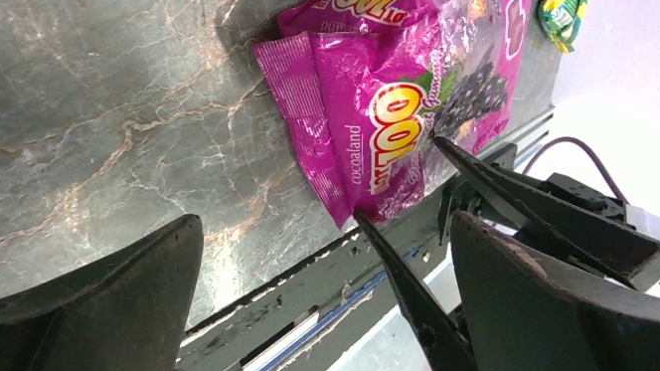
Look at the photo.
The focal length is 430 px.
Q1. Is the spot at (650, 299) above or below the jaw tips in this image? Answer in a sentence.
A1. The spot at (650, 299) appears below the jaw tips in the image.

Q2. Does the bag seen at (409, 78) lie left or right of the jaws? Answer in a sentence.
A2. I'd say right.

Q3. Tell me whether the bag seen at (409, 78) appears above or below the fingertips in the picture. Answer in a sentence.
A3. In the picture, the bag seen at (409, 78) is above the fingertips.

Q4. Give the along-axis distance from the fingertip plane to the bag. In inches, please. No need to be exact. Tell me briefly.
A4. 3in ahead.

